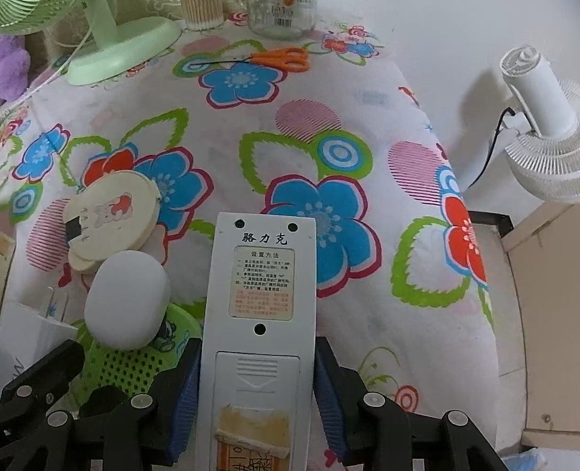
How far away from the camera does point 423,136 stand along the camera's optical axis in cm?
23.2

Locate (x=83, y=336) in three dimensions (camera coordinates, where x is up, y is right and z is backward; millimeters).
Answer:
(-61, -129, -139)

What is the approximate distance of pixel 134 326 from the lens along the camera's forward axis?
0.403 feet

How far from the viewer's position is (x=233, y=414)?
3.50 inches

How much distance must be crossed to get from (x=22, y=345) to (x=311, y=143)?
23.0cm

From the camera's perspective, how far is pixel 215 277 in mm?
111

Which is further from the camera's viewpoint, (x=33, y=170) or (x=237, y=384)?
(x=33, y=170)

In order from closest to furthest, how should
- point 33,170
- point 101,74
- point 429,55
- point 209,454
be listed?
point 209,454, point 33,170, point 101,74, point 429,55

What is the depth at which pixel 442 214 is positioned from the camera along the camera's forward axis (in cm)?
19.4

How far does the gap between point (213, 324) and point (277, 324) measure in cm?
2.5

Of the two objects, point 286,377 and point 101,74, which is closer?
point 286,377

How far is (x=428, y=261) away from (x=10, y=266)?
1.059 feet

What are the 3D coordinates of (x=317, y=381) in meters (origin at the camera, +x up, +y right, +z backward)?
(-0.054, 0.011, -0.098)

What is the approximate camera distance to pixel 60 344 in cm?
9.7

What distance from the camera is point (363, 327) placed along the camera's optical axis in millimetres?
154

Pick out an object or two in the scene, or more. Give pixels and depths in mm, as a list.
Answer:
- white remote control (259, 327): 105 mm

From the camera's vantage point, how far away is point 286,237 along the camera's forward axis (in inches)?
4.80

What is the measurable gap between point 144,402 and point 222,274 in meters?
0.059
